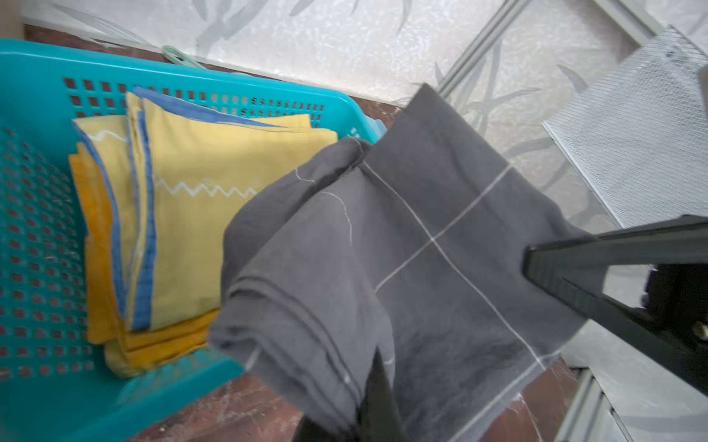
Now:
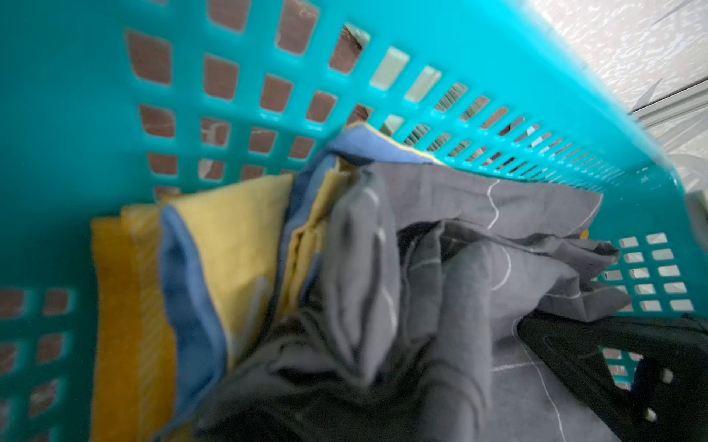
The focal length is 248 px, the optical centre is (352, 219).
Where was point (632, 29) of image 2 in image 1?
[386, 40]
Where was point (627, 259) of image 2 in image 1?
hidden
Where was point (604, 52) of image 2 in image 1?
[381, 55]
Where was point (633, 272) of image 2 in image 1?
hidden
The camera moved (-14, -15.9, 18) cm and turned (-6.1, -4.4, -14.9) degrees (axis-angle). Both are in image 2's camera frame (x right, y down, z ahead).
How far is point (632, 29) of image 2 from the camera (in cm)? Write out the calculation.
In image 1: (386, 40)
Lens distortion: small, but non-square pixels can throw off triangulation
Estimated depth ≈ 31.2 cm
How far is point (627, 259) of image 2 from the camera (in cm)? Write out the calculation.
In image 1: hidden, so can't triangulate
Estimated depth ≈ 19.3 cm
